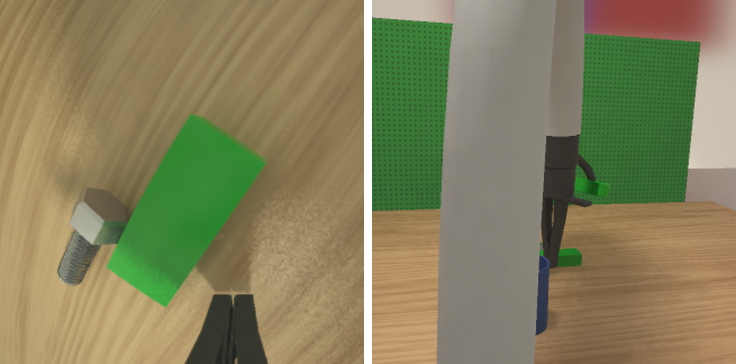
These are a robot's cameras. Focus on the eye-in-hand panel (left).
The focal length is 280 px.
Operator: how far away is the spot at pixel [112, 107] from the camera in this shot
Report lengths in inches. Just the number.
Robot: 5.2
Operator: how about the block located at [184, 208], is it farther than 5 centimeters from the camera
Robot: Yes
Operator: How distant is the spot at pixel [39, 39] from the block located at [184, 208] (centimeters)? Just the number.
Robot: 13.3
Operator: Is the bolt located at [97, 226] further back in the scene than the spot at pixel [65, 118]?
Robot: No
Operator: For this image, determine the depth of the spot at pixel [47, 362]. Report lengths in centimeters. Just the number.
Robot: 19.6
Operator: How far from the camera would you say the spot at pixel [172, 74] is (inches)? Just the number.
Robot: 4.8
